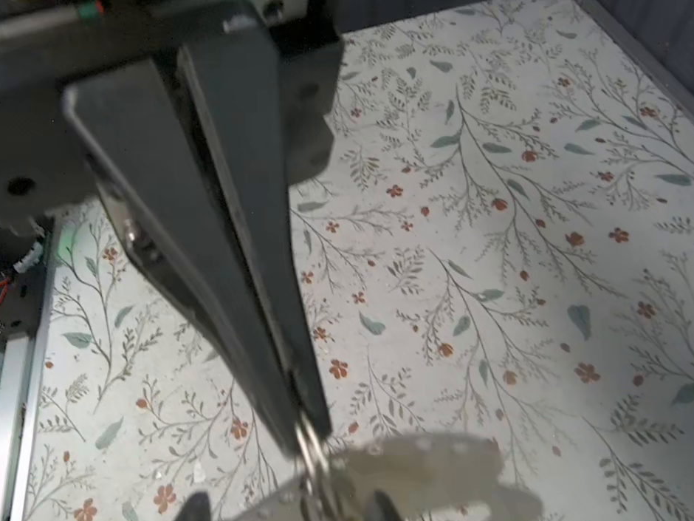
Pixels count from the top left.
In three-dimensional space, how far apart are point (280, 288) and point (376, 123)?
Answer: 528 mm.
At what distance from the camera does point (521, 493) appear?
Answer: 388 mm.
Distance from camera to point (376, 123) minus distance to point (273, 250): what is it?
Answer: 500 mm.
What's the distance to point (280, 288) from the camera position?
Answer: 99 mm.
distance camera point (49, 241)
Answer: 518 mm.
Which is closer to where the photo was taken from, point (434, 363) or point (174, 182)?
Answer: Point (174, 182).
